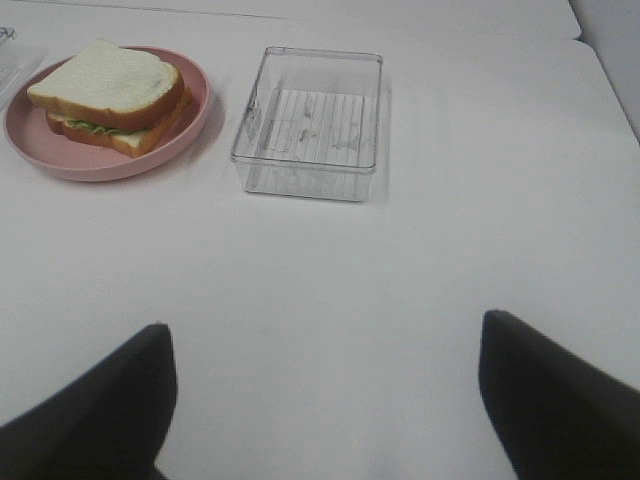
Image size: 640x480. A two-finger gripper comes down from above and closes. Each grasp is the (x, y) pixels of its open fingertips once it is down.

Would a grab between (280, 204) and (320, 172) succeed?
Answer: Yes

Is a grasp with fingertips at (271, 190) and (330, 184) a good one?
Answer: No

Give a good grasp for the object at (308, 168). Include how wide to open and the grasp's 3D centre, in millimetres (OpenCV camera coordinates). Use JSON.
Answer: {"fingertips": [[221, 156], [262, 148]], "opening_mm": 41, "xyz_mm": [-76, -68, 489]}

